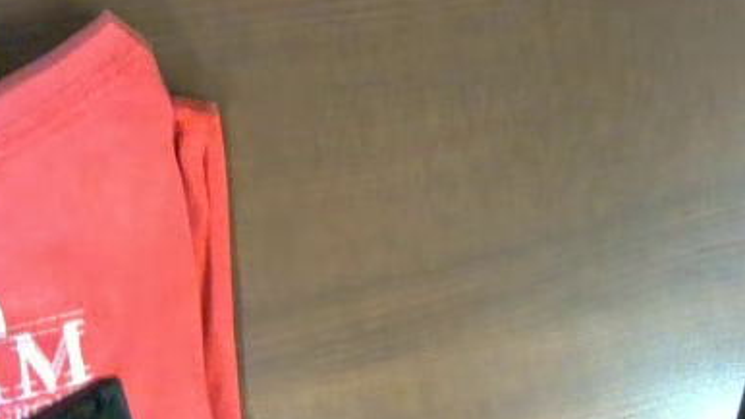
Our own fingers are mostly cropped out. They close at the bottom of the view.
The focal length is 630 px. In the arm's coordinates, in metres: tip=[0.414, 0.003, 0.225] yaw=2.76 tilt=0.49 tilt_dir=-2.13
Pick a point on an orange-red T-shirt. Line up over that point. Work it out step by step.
Orange-red T-shirt: pixel (27, 251)
Where the gripper would land: (394, 263)
Offset right in the image ≈ -0.163 m
Offset up in the image ≈ 0.008 m
Image right, in the arm's axes = (cos(yaw), sin(yaw)) = (cos(2.76), sin(2.76)) = (-0.928, 0.372)
Image up, in the arm's axes = (-sin(yaw), cos(yaw)) = (-0.372, -0.928)
Move = offset right × image right + offset up × image up = -0.163 × (-0.928, 0.372) + 0.008 × (-0.372, -0.928) = (0.148, -0.068) m
Goal = tip + move = (0.414, 0.003) + (0.148, -0.068) = (0.562, -0.065) m
Distance to move = √(0.148² + (-0.068)²) = 0.163 m
Lined up before moving (within 0.02 m)? 0.163 ≥ 0.02, so no
